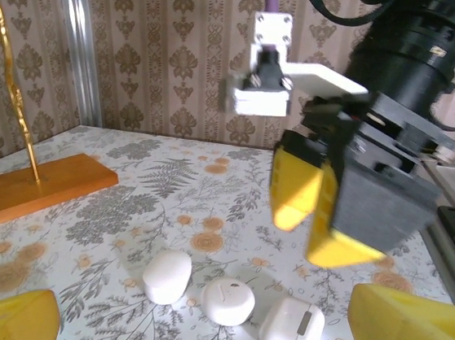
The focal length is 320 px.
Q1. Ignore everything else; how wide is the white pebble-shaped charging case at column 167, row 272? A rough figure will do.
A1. ~4 centimeters.

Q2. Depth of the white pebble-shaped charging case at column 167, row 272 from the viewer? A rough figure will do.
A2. ~30 centimeters.

